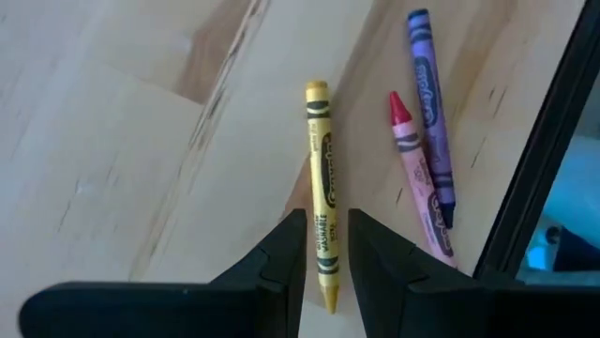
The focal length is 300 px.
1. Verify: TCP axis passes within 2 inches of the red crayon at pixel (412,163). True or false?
True
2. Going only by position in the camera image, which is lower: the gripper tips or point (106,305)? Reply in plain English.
Point (106,305) is lower in the camera image.
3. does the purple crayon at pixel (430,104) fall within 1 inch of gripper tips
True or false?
False
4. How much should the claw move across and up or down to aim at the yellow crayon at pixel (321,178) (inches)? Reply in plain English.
0.1 inches left and 0.6 inches up.
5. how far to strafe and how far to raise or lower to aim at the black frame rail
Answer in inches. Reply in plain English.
Roughly 4.0 inches right and 0.5 inches up.
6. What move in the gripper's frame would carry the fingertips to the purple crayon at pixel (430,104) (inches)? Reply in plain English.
It's 1.7 inches right, 1.5 inches up and 1.2 inches forward.
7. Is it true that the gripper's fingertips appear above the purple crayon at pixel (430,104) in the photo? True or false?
False.
